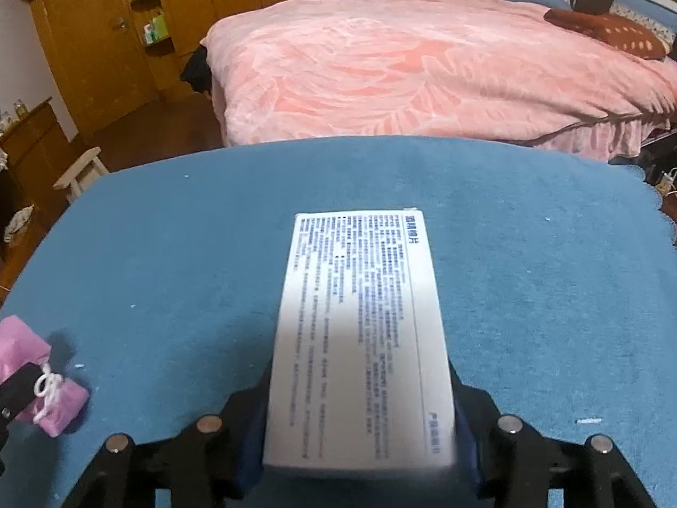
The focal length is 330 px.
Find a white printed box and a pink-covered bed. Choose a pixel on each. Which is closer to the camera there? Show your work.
White printed box: at (358, 338), depth ≈ 10.2 cm
Pink-covered bed: at (437, 72), depth ≈ 37.3 cm
Depths: 10.2 < 37.3
Closer: white printed box
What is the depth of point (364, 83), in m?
0.359
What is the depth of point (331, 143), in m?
0.246
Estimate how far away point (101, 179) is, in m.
0.295
